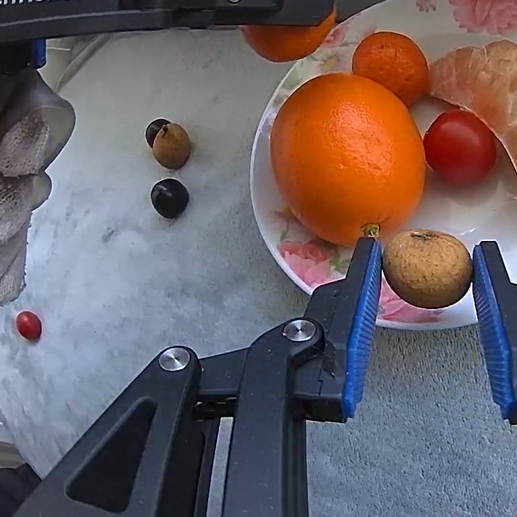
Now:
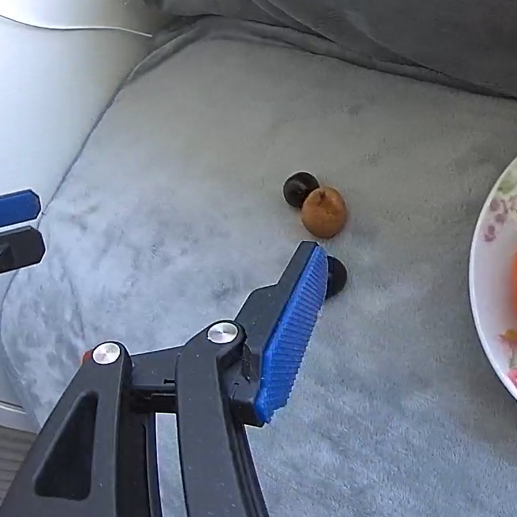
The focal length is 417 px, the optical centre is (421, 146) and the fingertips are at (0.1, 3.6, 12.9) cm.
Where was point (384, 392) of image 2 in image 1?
[211, 295]
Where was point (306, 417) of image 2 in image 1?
[159, 329]
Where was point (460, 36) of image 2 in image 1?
out of view
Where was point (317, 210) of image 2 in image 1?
[162, 143]
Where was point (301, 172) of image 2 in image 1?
[158, 119]
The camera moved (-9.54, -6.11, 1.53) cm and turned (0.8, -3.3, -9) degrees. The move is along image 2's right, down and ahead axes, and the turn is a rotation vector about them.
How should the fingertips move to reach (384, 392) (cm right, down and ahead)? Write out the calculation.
Match in image 1: (211, 295)
Lens distortion: too large to triangulate
Depth by eye ≈ 18.7 cm
Right of the camera ≈ -1.9 cm
Down from the camera ≈ 12.7 cm
From the fingertips = (right, down, depth) − fingertips = (-1.9, 12.7, 18.7) − (0.1, 3.6, 12.9) = (-2.0, 9.1, 5.8) cm
Between the fingers? no
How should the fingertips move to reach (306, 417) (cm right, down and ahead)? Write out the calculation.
Match in image 1: (159, 329)
Lens distortion: too large to triangulate
Depth by eye ≈ 18.4 cm
Right of the camera ≈ -6.2 cm
Down from the camera ≈ 14.6 cm
From the fingertips = (right, down, depth) − fingertips = (-6.2, 14.6, 18.4) − (0.1, 3.6, 12.9) = (-6.3, 11.0, 5.5) cm
Between the fingers? no
